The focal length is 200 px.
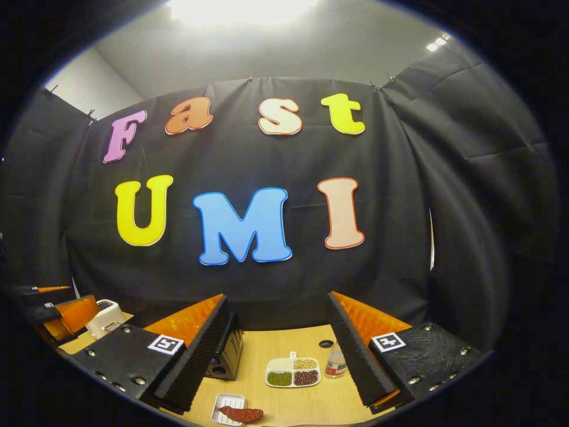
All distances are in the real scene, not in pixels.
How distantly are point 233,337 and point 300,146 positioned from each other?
0.785 meters

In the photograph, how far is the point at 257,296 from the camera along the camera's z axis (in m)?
0.624

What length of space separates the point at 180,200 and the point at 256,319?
1.938 ft

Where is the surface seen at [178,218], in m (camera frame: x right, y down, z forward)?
(-0.389, 0.020, 0.622)

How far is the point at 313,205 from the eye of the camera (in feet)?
2.238

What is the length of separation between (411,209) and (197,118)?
102.8 cm

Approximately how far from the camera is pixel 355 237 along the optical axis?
0.678 m

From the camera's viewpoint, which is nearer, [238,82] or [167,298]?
[167,298]

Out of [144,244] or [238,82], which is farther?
[238,82]

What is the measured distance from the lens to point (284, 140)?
701 mm

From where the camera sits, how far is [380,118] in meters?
0.757

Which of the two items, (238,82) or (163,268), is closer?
(163,268)

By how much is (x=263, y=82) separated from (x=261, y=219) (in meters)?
0.789

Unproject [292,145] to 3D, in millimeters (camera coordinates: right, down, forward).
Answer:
(34, -305, 702)

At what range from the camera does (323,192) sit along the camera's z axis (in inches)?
27.16

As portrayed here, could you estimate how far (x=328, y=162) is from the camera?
0.713m

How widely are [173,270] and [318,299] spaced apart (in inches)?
22.26

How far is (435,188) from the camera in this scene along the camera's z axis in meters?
0.609

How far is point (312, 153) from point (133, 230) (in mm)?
802

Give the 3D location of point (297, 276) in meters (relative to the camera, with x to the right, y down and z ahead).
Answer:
(0.050, 0.254, 0.646)

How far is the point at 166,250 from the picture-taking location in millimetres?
603
